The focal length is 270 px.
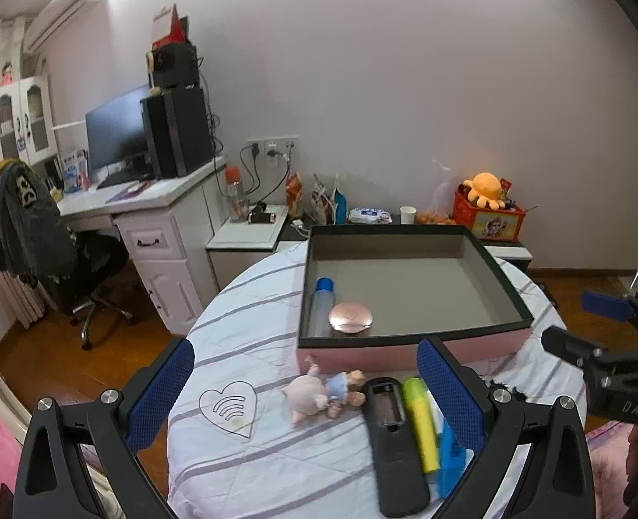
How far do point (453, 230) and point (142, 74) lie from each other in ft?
5.200

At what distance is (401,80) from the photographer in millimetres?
966

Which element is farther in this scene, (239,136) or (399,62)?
(239,136)

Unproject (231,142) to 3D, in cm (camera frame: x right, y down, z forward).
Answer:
(-42.4, -58.1, 119.6)

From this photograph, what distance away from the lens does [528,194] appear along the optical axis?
1.145m

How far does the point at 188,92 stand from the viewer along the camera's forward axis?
33.76 inches

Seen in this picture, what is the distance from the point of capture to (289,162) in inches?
47.72

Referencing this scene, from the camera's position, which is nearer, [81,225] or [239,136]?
[81,225]

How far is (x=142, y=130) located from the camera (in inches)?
39.16

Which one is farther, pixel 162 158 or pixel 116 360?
pixel 116 360

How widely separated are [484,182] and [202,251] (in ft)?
4.126

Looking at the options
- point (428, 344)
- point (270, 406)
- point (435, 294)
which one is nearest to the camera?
point (428, 344)

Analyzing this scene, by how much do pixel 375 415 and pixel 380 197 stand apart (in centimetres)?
117.2

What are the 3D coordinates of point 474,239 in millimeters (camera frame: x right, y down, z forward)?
(263, -34, 399)

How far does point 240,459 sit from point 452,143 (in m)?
1.355

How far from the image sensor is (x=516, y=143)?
40.02 inches

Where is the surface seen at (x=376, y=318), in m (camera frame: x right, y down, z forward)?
(0.076, 0.076, 0.341)

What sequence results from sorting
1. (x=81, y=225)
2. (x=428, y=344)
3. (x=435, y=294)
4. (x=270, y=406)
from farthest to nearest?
1. (x=81, y=225)
2. (x=435, y=294)
3. (x=270, y=406)
4. (x=428, y=344)

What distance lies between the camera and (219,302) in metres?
0.382

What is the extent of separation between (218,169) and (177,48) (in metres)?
0.612

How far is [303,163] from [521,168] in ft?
3.831

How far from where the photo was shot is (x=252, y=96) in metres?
1.063

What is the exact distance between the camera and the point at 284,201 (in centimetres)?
133.0
